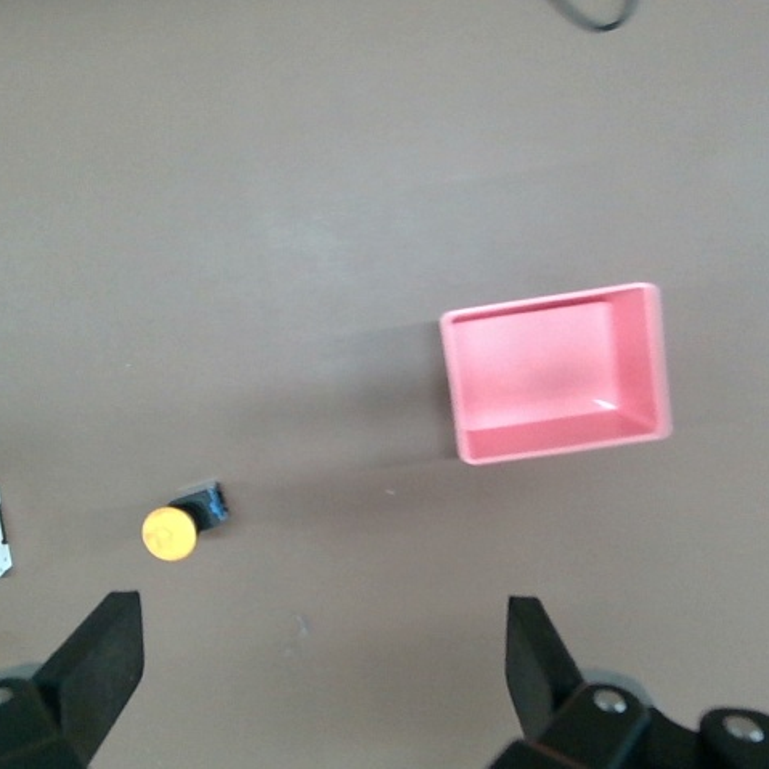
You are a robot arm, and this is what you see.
Taking the yellow button as reference, the pink bin seen at (554, 374) appears on the right side in the photo.
In image terms, the vertical direction the yellow button must move to reach the pink bin seen at (554, 374) is up.
